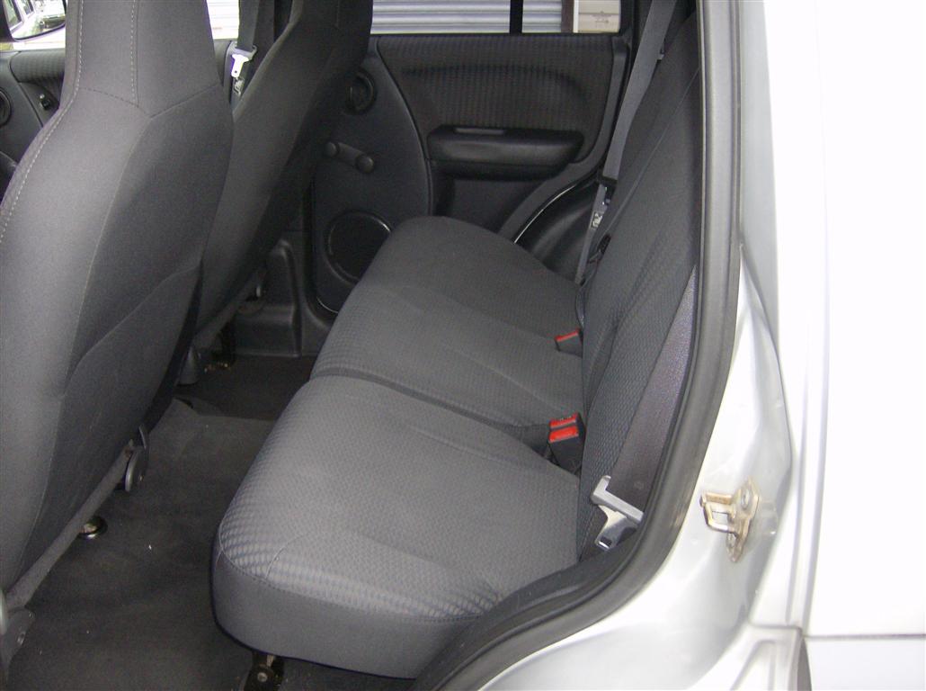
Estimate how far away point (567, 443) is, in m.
1.447
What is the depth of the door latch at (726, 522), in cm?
85.0
